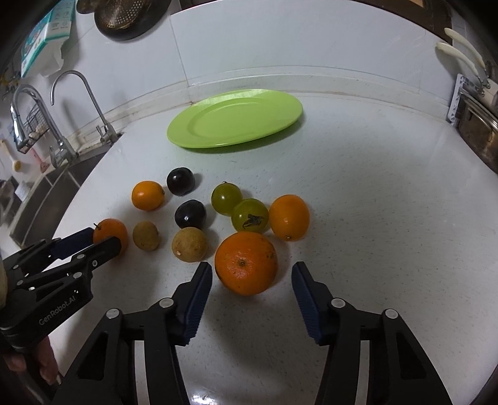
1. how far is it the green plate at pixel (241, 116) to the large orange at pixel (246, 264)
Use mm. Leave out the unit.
260
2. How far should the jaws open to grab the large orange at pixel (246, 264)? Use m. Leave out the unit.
0.038
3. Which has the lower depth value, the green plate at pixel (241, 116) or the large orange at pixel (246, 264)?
large orange
